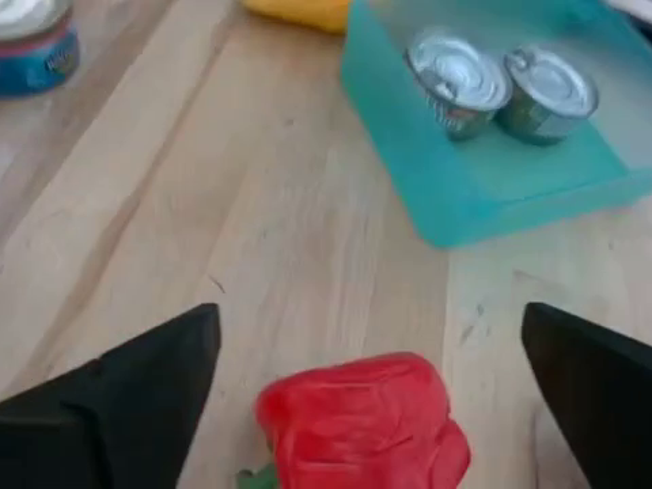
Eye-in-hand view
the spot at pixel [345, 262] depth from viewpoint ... 0.261 meters.
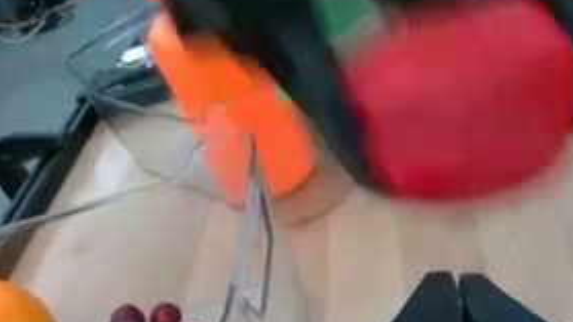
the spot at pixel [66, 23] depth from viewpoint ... 4.193 meters.
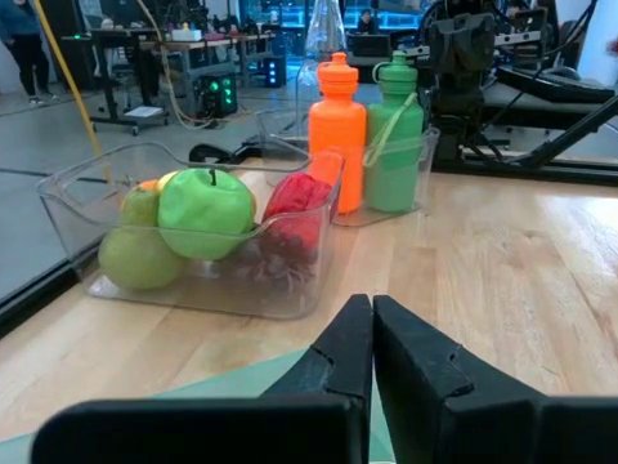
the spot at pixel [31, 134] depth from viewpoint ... 4.173 meters.
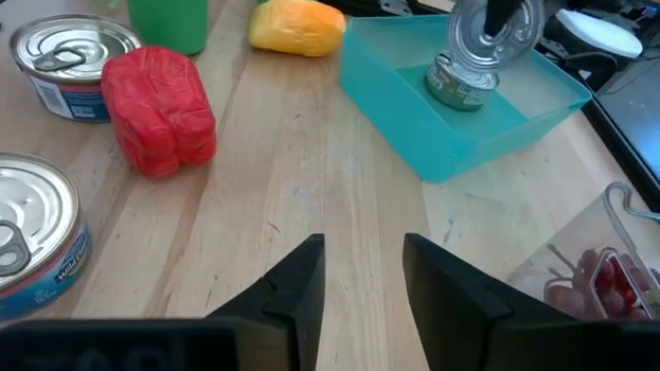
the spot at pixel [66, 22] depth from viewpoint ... 0.270 meters.
